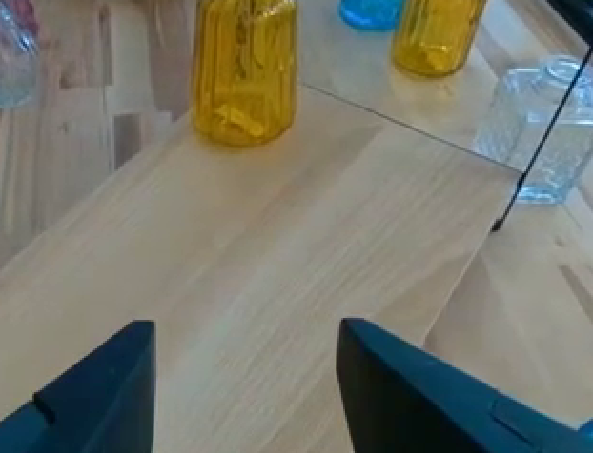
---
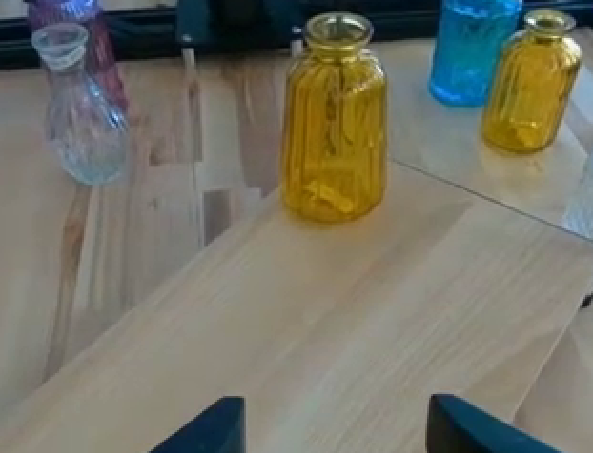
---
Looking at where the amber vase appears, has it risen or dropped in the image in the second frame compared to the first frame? Dropped.
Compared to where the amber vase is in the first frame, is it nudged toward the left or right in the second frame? Right.
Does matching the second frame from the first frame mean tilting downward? No.
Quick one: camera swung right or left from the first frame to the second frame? Left.
